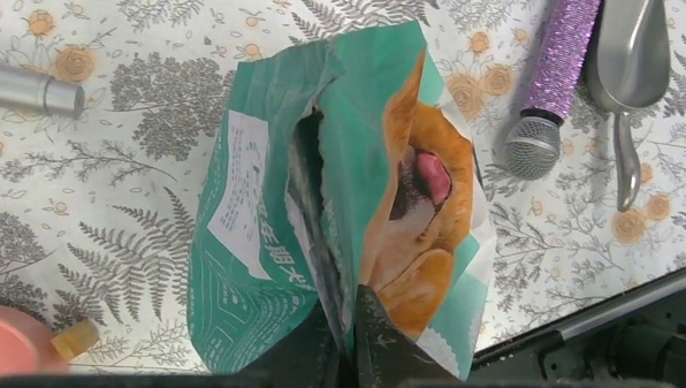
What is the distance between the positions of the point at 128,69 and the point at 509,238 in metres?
0.372

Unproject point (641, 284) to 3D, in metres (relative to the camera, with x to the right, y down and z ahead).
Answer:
(0.316, 0.096, 0.504)

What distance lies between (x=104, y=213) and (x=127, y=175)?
0.119 feet

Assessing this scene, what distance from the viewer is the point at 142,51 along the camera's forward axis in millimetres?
422

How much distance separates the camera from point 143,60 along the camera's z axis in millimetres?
421

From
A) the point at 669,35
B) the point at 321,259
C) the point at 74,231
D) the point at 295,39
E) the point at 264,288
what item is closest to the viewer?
the point at 321,259

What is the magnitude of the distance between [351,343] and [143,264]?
356 millimetres

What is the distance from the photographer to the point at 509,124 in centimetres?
47.9

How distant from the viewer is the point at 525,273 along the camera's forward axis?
47.5 cm

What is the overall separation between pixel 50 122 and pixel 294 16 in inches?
8.63

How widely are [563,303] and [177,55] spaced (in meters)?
0.427

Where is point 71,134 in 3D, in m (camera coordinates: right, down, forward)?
(-0.218, -0.048, 0.408)

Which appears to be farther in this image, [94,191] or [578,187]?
[578,187]

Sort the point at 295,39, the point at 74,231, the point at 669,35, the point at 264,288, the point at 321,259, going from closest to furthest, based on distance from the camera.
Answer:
1. the point at 321,259
2. the point at 264,288
3. the point at 74,231
4. the point at 295,39
5. the point at 669,35

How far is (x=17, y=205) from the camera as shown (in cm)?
39.8

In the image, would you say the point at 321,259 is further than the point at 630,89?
No

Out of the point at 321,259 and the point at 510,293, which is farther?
the point at 510,293

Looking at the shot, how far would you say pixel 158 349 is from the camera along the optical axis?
16.19 inches

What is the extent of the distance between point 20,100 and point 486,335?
0.440 metres

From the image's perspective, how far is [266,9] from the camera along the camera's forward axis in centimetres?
44.2

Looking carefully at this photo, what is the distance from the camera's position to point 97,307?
0.405 meters

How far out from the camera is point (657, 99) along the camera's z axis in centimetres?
46.7

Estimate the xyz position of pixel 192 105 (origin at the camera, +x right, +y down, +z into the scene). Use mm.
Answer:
(-126, -74, 427)
